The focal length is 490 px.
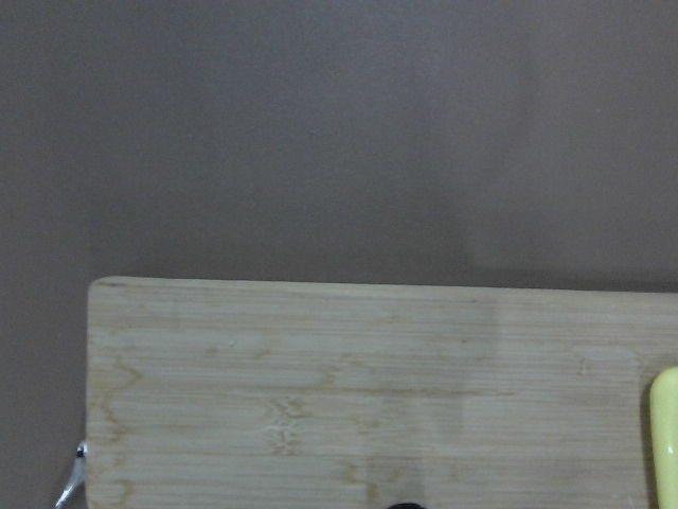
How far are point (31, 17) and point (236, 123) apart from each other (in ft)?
0.295

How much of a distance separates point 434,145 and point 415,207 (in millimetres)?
26

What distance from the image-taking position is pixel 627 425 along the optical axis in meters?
0.191

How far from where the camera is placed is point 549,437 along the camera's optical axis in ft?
0.622

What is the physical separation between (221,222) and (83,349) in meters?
0.075

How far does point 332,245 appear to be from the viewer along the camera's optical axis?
0.656 feet

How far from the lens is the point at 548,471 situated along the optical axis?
0.623 feet

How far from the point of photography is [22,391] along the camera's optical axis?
195 mm

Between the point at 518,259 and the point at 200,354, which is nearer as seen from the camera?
the point at 200,354

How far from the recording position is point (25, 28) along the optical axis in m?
0.192

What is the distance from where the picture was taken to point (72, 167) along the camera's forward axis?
0.194 m

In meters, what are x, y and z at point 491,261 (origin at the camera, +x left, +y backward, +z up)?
(-0.063, -0.204, -0.004)

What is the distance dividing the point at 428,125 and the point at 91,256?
146 millimetres

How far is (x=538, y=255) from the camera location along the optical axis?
0.672 feet

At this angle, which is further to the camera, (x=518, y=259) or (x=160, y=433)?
(x=518, y=259)

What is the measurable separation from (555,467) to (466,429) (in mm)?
38

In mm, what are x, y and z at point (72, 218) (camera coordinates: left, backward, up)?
(106, -194, 13)

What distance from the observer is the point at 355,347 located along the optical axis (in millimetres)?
185

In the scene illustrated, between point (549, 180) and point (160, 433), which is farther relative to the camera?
point (549, 180)

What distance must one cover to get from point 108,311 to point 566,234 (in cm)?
18.4

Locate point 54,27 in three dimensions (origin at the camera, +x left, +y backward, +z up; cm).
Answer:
(11.3, -19.2, 8.9)
